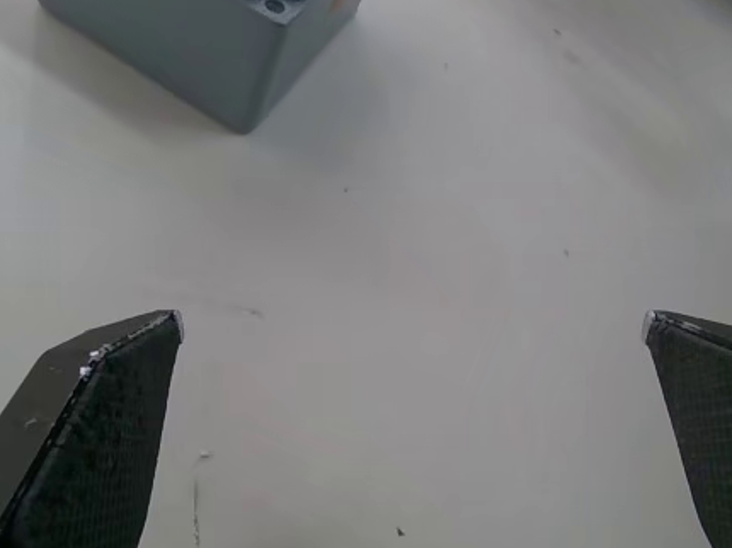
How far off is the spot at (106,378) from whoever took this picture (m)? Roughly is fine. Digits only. 0.07
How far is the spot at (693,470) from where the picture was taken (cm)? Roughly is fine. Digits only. 9
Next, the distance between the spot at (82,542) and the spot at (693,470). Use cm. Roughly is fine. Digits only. 7
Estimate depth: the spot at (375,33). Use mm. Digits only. 240
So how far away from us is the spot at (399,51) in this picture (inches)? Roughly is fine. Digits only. 9
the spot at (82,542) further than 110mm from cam no
